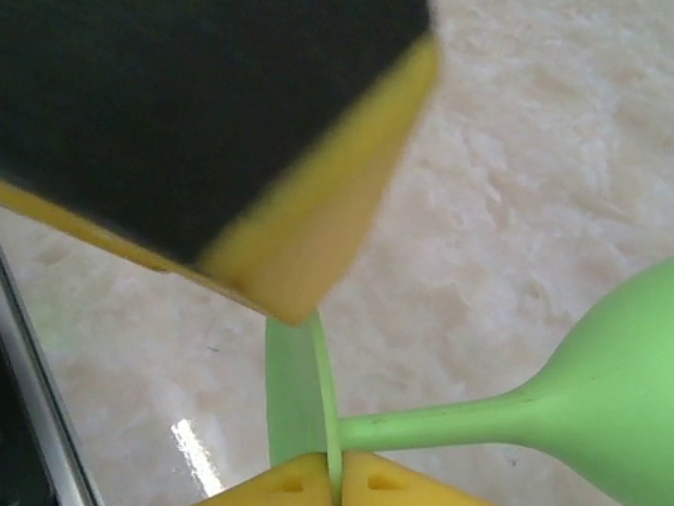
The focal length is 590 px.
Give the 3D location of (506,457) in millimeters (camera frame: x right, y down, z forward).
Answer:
(84, 102, 290)

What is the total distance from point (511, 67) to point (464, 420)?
0.452 metres

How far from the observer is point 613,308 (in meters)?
0.136

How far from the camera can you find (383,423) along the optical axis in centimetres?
11.7

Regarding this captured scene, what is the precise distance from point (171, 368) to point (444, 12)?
0.426 metres

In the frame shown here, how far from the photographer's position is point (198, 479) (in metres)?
0.267

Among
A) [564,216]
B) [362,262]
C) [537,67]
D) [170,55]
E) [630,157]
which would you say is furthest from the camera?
[537,67]

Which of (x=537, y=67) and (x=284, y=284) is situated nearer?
(x=284, y=284)

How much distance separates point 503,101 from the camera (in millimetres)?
476

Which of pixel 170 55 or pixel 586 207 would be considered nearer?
pixel 170 55

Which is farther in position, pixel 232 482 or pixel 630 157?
pixel 630 157

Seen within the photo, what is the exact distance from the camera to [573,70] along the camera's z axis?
517mm

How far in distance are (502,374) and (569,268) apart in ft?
0.316

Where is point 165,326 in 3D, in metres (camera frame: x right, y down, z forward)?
(-0.093, 0.040, 0.315)

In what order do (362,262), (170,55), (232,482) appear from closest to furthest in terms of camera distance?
(170,55) → (232,482) → (362,262)

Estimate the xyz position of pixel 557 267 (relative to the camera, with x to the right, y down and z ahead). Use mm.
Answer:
(139, 9, 372)

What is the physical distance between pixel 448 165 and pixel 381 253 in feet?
0.326

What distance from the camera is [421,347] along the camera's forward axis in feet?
1.065

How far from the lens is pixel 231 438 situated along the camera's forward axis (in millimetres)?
281

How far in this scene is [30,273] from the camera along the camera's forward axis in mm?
327

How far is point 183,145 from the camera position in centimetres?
4.7

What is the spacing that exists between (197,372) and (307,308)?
0.237m

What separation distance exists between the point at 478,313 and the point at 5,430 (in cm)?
25.3
